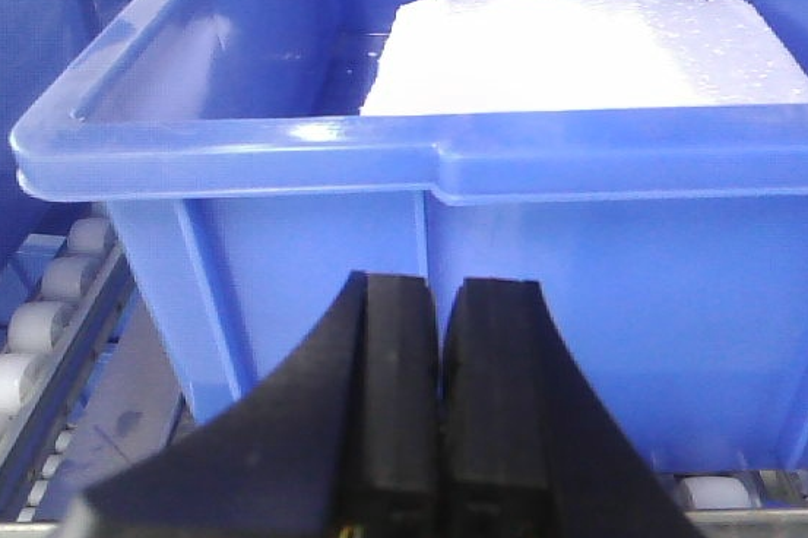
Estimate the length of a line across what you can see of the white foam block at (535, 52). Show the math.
True size ≈ 24.1 cm
Edge pixels: (380, 58), (783, 45)
Size in pixels = sqrt((783 - 380)^2 + (58 - 45)^2) = 403 px
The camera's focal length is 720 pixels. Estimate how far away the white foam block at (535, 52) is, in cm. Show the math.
Depth = focal length * true size / size in pixels = 720 * 24.1 / 403 = 43.1 cm
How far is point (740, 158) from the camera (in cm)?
17.6
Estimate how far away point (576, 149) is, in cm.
17.5
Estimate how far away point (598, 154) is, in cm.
17.4
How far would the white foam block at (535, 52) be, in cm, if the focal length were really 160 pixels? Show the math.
Depth = focal length * true size / size in pixels = 160 * 24.1 / 403 = 9.6 cm
